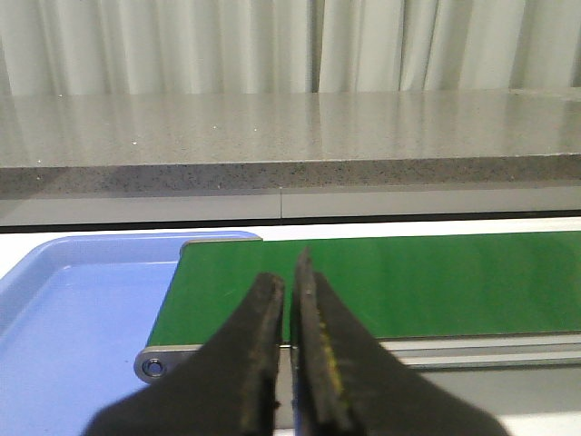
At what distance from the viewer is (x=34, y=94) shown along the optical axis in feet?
3.79

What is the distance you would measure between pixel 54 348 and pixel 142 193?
25.1 cm

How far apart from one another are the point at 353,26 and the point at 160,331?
1.03m

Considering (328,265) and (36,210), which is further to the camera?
(36,210)

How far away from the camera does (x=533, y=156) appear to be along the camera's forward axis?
23.73 inches

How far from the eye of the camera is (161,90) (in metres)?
1.20

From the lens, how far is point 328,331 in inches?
3.28

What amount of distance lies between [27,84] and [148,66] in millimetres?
303

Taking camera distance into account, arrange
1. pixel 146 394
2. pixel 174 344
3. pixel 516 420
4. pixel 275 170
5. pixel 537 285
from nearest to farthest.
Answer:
pixel 146 394 → pixel 174 344 → pixel 516 420 → pixel 537 285 → pixel 275 170

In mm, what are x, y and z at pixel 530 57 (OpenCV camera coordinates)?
(653, -382, 1224)

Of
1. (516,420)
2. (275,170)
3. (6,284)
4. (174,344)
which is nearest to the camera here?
(174,344)

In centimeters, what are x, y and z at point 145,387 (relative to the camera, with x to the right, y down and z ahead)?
(-2.1, 2.8, 6.6)

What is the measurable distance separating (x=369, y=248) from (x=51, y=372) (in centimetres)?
29.3

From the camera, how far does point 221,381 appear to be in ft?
0.22

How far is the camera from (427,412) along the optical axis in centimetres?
6.2

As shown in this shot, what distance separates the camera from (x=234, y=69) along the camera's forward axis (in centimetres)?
118.1

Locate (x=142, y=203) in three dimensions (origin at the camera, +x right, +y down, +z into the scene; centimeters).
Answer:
(-20.5, 0.7, 61.4)

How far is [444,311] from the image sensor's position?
12.99 inches

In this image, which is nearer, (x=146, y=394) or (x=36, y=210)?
(x=146, y=394)

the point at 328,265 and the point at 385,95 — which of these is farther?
the point at 385,95

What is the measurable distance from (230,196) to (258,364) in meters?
0.55

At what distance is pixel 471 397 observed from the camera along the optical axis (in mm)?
323

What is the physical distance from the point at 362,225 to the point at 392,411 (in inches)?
22.70
